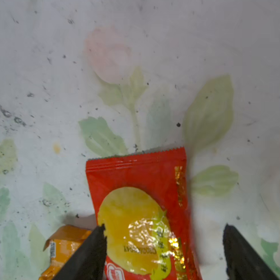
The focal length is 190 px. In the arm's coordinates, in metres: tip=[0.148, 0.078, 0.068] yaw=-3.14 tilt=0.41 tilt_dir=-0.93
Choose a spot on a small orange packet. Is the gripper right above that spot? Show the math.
Small orange packet: pixel (61, 255)
Spot straight below the gripper: (176, 199)
Error right in the image ≈ -0.095 m
Error up in the image ≈ -0.057 m
Image right, in the arm's axes = (cos(yaw), sin(yaw)) = (cos(-3.14), sin(-3.14)) = (-1.000, -0.002)
Image up, in the arm's axes = (-sin(yaw), cos(yaw)) = (0.002, -1.000)
Move = error right × image right + error up × image up = -0.095 × (-1.000, -0.002) + (-0.057) × (0.002, -1.000) = (0.095, 0.057) m
New position = tip + move = (0.148, 0.078) + (0.095, 0.057) = (0.243, 0.135) m
Length of the move = √(0.095² + 0.057²) = 0.111 m
Lined up (within 0.02 m)? 0.111 ≥ 0.02, so no
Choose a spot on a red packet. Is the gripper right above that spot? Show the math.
Red packet: pixel (141, 207)
Spot straight below the gripper: (176, 199)
Error right in the image ≈ -0.023 m
Error up in the image ≈ -0.007 m
Image right, in the arm's axes = (cos(yaw), sin(yaw)) = (cos(-3.14), sin(-3.14)) = (-1.000, -0.002)
Image up, in the arm's axes = (-sin(yaw), cos(yaw)) = (0.002, -1.000)
Move = error right × image right + error up × image up = -0.023 × (-1.000, -0.002) + (-0.007) × (0.002, -1.000) = (0.023, 0.007) m
New position = tip + move = (0.148, 0.078) + (0.023, 0.007) = (0.171, 0.085) m
Length of the move = √(0.023² + 0.007²) = 0.024 m
Lined up (within 0.02 m)? 0.024 ≥ 0.02, so no
